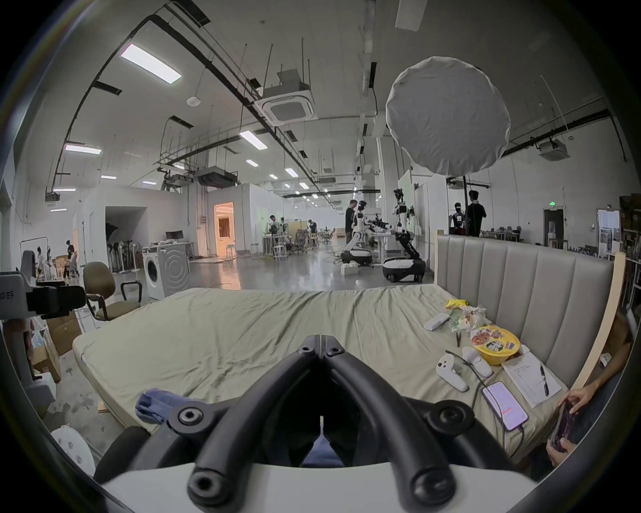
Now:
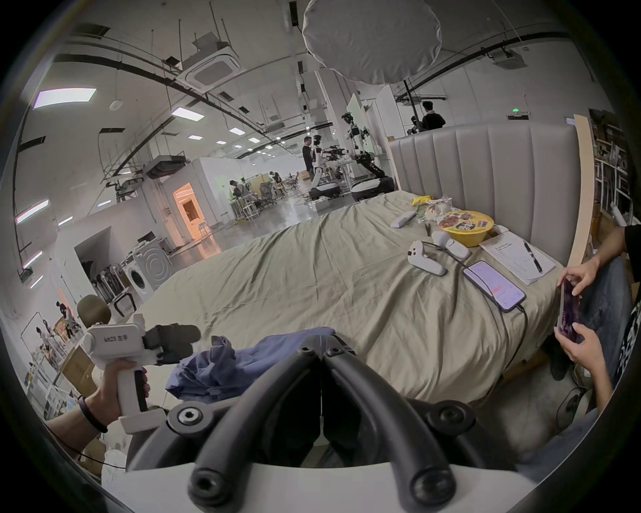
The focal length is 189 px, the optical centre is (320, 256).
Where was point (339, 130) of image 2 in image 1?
[384, 200]
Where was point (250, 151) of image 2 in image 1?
[296, 194]
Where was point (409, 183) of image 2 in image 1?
[447, 281]
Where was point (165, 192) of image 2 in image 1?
[207, 201]
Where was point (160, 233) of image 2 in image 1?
[189, 236]
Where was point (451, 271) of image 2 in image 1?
[472, 388]
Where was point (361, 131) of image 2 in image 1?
[407, 210]
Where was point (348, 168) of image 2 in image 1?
[384, 240]
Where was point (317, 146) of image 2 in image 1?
[361, 212]
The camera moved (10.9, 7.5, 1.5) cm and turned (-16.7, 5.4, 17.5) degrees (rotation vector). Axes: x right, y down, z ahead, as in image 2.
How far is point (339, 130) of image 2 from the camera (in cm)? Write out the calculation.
Same point in image 1: (384, 200)
Lens distortion: too large to triangulate
Depth ≈ 487.8 cm
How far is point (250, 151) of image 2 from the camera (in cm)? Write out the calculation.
Same point in image 1: (296, 194)
Lens distortion: too large to triangulate
Depth ≈ 659.5 cm
